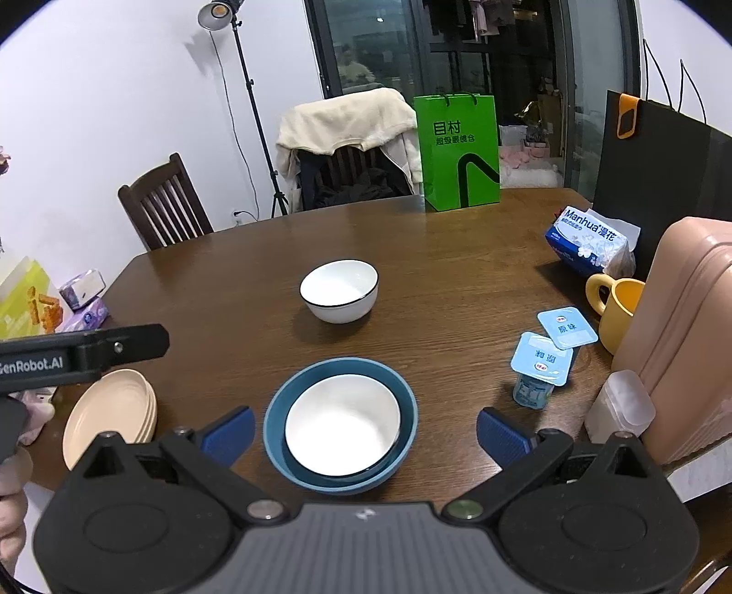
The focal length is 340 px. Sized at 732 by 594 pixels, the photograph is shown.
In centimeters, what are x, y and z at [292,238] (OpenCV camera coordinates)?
(-17.3, -21.1, 75.6)

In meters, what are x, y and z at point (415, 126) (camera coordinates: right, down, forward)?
(0.211, -0.888, 1.282)

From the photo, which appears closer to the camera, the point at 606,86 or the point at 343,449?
the point at 343,449

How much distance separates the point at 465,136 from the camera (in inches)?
25.27

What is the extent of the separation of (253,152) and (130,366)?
1598mm

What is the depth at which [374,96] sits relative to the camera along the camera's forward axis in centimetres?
123.9

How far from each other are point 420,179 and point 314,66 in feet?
3.273

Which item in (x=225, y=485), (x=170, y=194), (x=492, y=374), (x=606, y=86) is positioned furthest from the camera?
(x=606, y=86)

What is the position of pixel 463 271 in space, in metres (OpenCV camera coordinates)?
(0.166, -0.100, 0.564)

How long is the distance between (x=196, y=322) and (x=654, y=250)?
79.8 centimetres

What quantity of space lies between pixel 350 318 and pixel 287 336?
4.30 inches

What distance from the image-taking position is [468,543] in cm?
4.6

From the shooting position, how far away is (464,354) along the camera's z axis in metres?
0.434

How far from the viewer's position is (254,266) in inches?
27.34

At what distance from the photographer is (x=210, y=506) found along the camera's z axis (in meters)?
0.052

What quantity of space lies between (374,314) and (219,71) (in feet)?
6.026

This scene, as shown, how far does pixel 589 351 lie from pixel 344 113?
136.2 centimetres

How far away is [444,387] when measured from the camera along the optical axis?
40.1 cm

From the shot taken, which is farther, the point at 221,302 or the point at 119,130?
the point at 119,130

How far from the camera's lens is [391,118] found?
49.89 inches

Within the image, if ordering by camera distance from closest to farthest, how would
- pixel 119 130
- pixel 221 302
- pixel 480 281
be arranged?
pixel 480 281 → pixel 221 302 → pixel 119 130

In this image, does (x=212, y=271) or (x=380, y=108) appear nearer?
(x=212, y=271)

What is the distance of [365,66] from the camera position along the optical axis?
5.401 feet
